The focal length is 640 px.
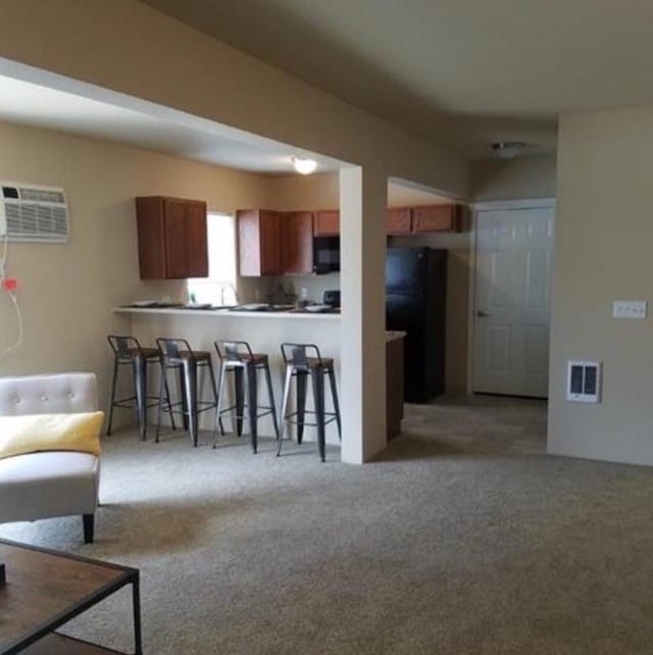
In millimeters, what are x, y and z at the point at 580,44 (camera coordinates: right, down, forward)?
(1244, -1389, 3137)

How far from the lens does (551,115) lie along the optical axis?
4.65 meters

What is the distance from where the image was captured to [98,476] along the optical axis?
3498mm

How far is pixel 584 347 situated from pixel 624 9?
8.49ft

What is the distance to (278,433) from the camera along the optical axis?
5152mm

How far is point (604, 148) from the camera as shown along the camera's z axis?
4.53 meters

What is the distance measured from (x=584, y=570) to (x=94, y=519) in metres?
2.57

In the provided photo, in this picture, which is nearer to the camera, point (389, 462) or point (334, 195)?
point (389, 462)

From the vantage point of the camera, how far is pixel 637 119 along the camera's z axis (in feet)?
14.5

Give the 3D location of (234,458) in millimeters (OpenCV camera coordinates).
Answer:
(-692, 983, 4793)

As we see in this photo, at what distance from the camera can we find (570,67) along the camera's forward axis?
352cm

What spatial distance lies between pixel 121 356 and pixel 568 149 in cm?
392

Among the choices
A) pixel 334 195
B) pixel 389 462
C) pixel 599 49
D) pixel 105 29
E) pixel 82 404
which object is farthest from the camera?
pixel 334 195

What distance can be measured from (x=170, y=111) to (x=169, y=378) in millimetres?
3257

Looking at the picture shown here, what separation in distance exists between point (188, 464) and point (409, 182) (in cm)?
289

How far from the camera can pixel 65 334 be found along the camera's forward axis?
5.23 m

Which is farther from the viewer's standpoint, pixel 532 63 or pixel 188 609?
pixel 532 63

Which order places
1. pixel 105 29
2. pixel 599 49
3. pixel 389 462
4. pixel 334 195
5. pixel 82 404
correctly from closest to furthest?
pixel 105 29 → pixel 599 49 → pixel 82 404 → pixel 389 462 → pixel 334 195

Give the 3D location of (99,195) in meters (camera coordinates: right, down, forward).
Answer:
(-1.94, -1.13, 5.45)

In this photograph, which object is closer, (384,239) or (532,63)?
(532,63)

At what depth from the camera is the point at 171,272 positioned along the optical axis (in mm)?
5863

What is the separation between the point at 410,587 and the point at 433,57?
8.59 ft

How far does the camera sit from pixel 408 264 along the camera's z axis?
21.8 ft
